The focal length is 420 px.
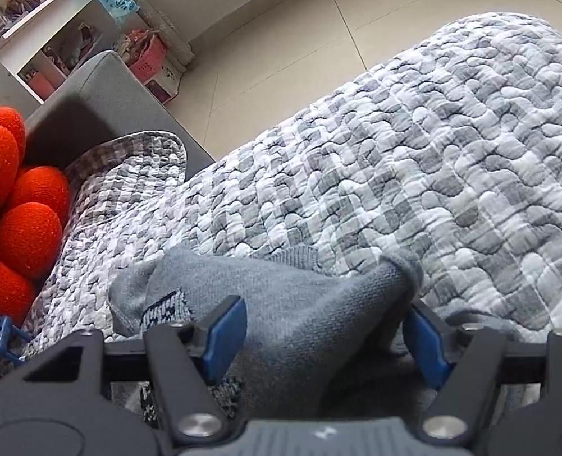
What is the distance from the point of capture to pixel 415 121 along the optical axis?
28.4cm

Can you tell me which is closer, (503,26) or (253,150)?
(503,26)

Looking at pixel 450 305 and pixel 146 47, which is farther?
pixel 146 47

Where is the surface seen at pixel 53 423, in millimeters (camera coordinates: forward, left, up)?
(56, 38, -32)

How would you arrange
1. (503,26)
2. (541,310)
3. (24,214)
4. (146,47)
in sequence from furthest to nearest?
(146,47) → (24,214) → (503,26) → (541,310)

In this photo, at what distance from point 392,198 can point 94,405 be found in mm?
225

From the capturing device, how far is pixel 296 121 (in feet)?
1.293

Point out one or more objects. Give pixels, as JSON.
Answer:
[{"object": "sweater", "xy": [308, 298]}]

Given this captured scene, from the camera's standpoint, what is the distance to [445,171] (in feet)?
0.808

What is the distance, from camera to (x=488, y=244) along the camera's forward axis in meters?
0.202

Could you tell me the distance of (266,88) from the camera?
136.5 centimetres

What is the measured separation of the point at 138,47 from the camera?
1.714m

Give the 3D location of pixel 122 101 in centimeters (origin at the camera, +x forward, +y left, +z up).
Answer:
(68.0, 28.5, 21.8)

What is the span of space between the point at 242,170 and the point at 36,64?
1.522 m

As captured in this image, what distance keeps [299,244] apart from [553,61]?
231 mm

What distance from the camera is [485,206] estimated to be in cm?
21.4

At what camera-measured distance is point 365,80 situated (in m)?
0.365

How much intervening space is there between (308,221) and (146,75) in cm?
172.9
